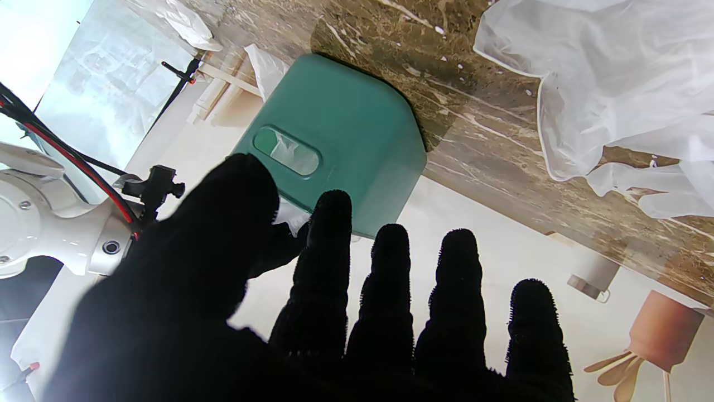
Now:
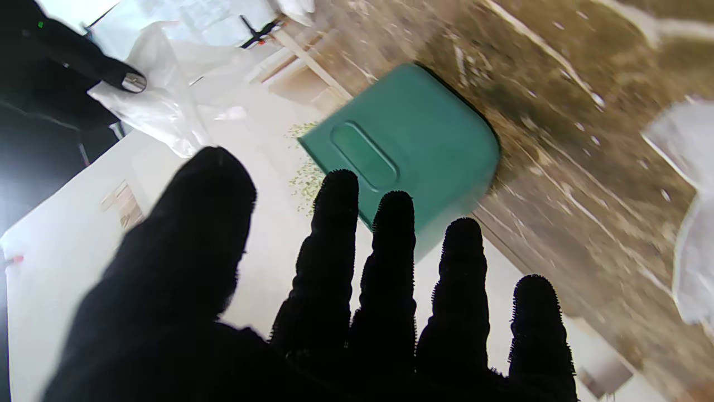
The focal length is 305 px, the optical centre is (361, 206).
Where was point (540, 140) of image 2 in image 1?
[429, 83]
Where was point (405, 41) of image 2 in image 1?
[293, 34]
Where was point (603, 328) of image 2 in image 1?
[571, 232]
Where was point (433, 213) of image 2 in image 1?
[368, 180]
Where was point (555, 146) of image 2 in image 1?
[441, 83]
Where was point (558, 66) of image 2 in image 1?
[398, 12]
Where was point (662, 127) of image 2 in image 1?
[482, 35]
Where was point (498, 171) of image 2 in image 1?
[422, 124]
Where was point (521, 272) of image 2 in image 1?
[493, 210]
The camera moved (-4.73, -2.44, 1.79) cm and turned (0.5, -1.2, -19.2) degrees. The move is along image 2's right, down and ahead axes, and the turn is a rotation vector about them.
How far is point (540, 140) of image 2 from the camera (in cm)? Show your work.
Match in image 1: (429, 83)
Lens distortion: small
Without the rotation = (429, 83) rotated by (-0.5, 1.2, 19.2) degrees = (472, 116)
Shift in x = 472 - 540 = -68 px
Pixels from centre = 472 - 361 = 111 px
Depth = (focal length × move right - pixels from centre × move ahead) / shift = (305 × (-4.73) - 111 × 1.79) / (-68) = (-1442.65 - 198.69) / (-68) = -1641.34 / (-68) = 24.1 cm
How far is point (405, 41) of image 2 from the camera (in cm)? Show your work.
Match in image 1: (293, 34)
Lens distortion: small
Without the rotation = (293, 34) rotated by (-0.5, 1.2, 19.2) degrees = (359, 26)
Shift in x = 359 - 405 = -46 px
Pixels from centre = 359 - 361 = -2 px
Depth = (focal length × move right - pixels from centre × move ahead) / shift = (305 × (-4.73) - (-2) × 1.79) / (-46) = (-1442.65 - (-3.58)) / (-46) = -1439.07 / (-46) = 31.3 cm
